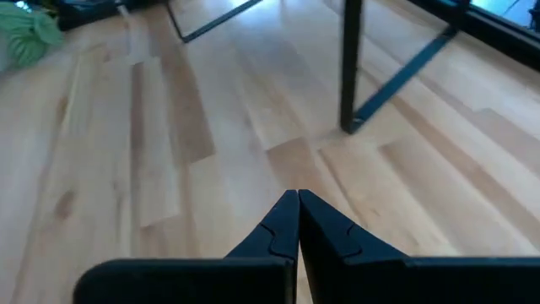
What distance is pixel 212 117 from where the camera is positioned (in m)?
0.30

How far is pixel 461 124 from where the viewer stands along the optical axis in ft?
0.80

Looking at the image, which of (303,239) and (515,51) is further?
(515,51)

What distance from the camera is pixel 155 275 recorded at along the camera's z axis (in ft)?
0.11

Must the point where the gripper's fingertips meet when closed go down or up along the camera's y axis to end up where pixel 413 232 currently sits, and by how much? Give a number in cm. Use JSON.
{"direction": "down", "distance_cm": 3.8}

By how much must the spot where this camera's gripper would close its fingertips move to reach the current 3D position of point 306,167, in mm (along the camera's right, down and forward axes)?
(17, -5, 134)

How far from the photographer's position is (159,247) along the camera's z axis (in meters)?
0.22

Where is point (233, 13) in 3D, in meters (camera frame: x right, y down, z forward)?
(-0.071, -0.232, 0.457)

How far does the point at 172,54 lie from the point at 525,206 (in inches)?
17.22

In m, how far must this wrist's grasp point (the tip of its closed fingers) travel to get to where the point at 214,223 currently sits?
0.14

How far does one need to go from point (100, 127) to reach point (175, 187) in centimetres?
15.4

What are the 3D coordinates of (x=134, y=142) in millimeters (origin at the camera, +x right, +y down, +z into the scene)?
(-156, -11, 301)

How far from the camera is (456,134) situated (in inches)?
9.37

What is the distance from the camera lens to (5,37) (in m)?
0.42

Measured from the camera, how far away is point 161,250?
217mm

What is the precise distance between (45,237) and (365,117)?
31.4 centimetres

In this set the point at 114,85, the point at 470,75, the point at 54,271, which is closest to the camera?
the point at 54,271

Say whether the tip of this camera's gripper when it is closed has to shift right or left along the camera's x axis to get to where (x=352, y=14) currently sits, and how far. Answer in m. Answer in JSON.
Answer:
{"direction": "right", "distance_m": 0.037}

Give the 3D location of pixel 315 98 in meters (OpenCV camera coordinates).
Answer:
(0.043, -0.059, 0.297)

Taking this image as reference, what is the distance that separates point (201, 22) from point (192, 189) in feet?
1.10

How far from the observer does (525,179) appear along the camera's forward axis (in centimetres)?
20.3

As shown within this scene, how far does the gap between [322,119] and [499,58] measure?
20.1cm

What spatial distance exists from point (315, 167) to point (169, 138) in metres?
0.16

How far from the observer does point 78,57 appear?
455 millimetres

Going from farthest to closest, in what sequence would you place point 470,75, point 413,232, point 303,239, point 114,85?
point 114,85, point 470,75, point 413,232, point 303,239

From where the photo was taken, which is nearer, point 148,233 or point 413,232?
point 413,232

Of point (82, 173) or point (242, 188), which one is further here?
point (82, 173)
